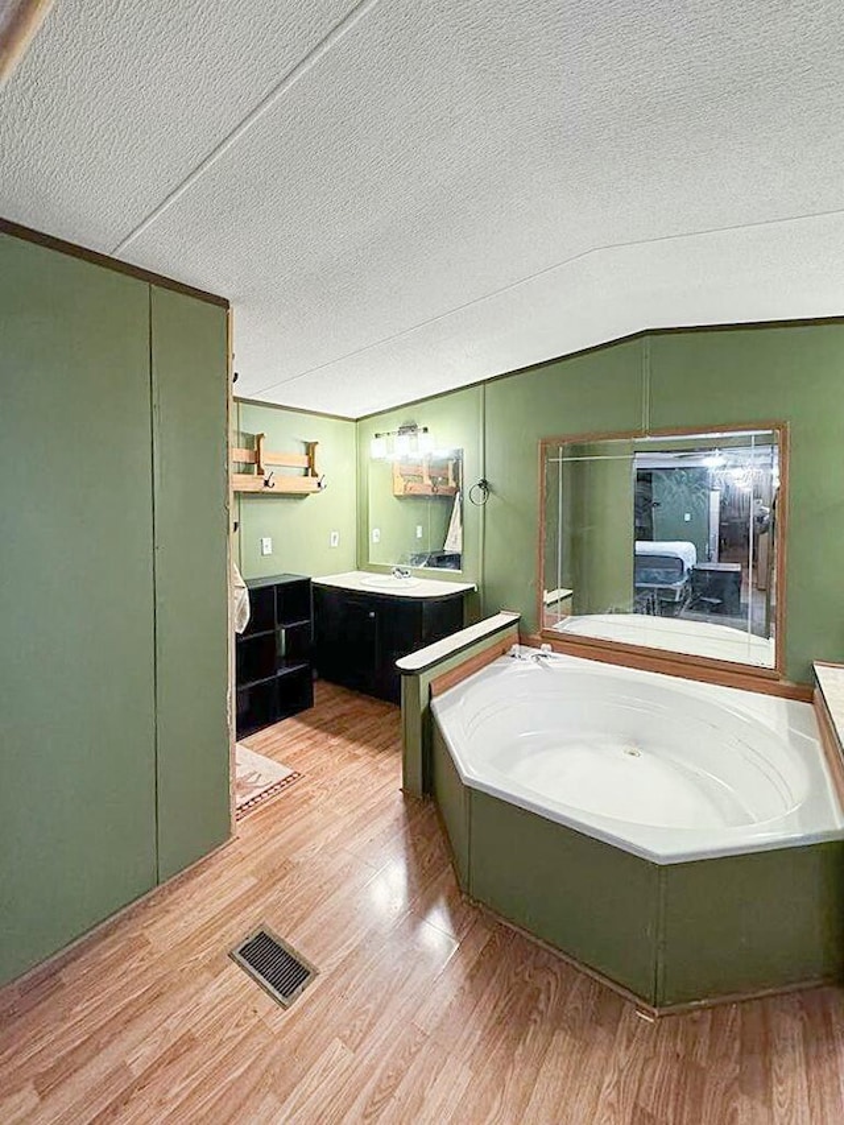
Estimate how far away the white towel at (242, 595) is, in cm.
252.7
